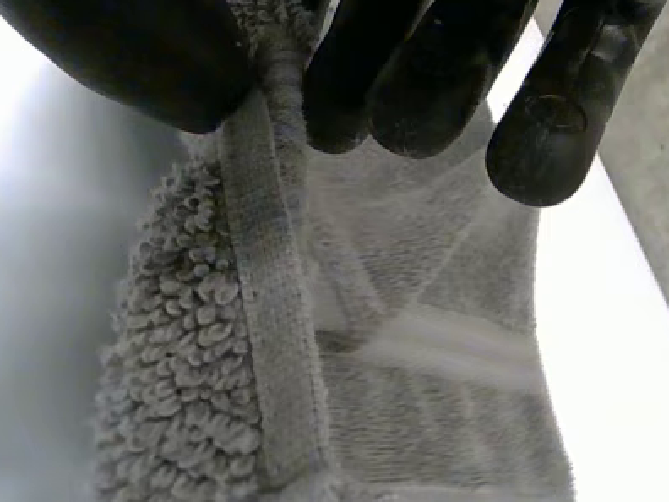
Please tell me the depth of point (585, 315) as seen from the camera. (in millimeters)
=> 489
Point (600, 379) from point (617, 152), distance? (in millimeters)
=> 273
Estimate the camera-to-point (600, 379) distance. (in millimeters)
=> 466
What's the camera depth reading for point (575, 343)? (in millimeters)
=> 459
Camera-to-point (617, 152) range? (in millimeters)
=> 644
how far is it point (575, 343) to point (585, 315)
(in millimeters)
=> 38
